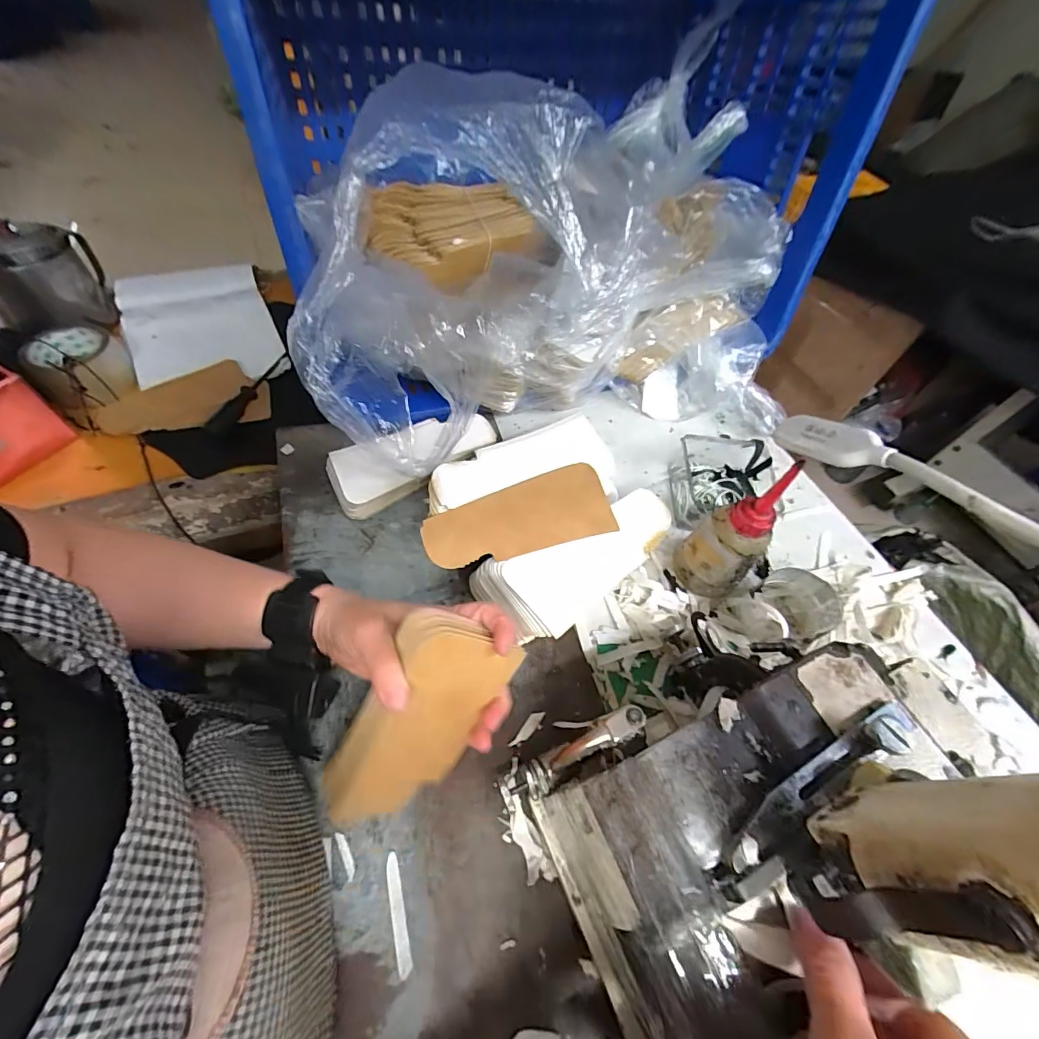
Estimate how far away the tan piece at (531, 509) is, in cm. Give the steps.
Edges: (422, 544), (608, 497)
True size ~ 17.6 cm
Apparent size = sqrt((608 - 422)**2 + (544 - 497)**2) = 192 px
Focal length ~ 450 px
Distance = focal length * true size / apparent size = 450 * 17.6 / 192 = 41.3 cm
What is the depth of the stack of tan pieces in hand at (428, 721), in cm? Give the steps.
Edges: (459, 615), (341, 827)
True size ~ 16.5 cm
Apparent size = sqrt((459 - 341)**2 + (827 - 615)**2) = 243 px
Distance = focal length * true size / apparent size = 450 * 16.5 / 243 = 30.6 cm
